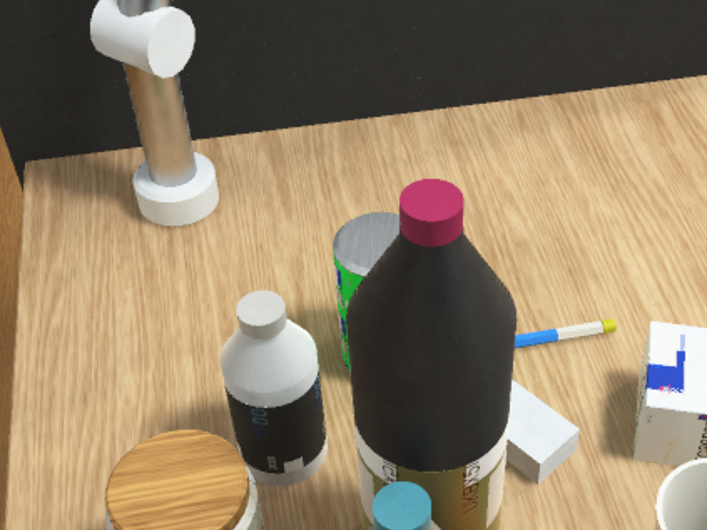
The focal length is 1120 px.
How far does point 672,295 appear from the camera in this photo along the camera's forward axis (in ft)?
2.919

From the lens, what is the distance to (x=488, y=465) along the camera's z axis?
614mm

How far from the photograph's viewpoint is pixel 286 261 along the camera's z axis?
3.082 ft

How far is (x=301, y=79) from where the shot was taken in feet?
3.383

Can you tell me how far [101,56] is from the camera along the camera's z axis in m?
0.984

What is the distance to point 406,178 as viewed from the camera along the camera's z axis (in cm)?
100.8

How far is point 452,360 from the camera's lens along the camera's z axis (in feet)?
1.770
